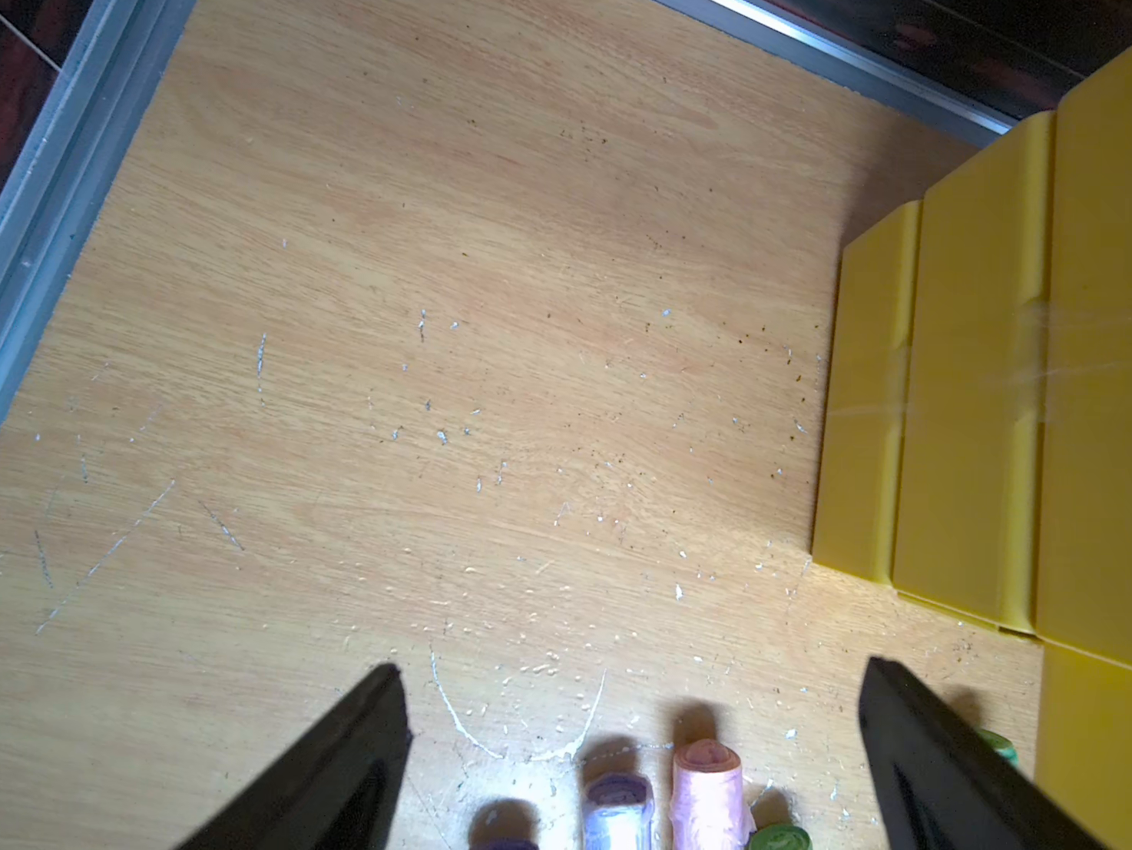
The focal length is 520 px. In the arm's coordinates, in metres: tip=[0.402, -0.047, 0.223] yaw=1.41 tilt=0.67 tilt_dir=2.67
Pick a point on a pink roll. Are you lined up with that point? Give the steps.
Pink roll: at (705, 797)
Spot straight below the gripper: (539, 548)
Error right in the image ≈ 0.086 m
Error up in the image ≈ -0.117 m
Image right, in the arm's axes = (cos(yaw), sin(yaw)) = (cos(1.41), sin(1.41)) = (0.160, 0.987)
Image up, in the arm's axes = (-sin(yaw), cos(yaw)) = (-0.987, 0.160)
Move = error right × image right + error up × image up = 0.086 × (0.160, 0.987) + (-0.117) × (-0.987, 0.160) = (0.129, 0.066) m
New position = tip + move = (0.402, -0.047) + (0.129, 0.066) = (0.531, 0.019) m
Length of the move = √(0.129² + 0.066²) = 0.145 m
Lined up (within 0.02 m)? 0.145 ≥ 0.02, so no
